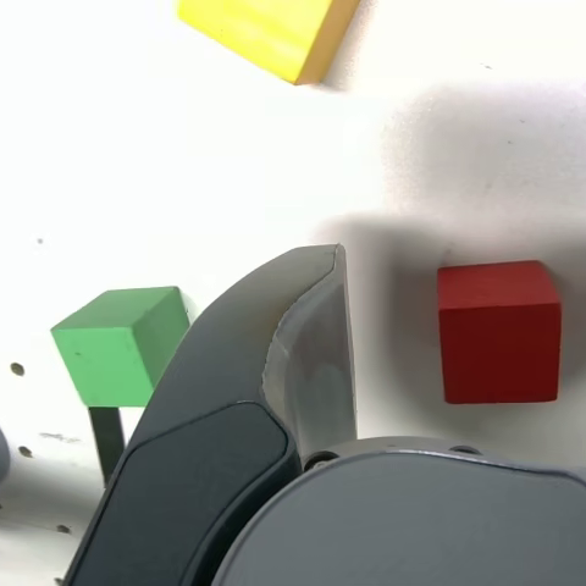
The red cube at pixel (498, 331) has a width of 4.0 cm.
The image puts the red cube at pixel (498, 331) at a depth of 16.1 cm.
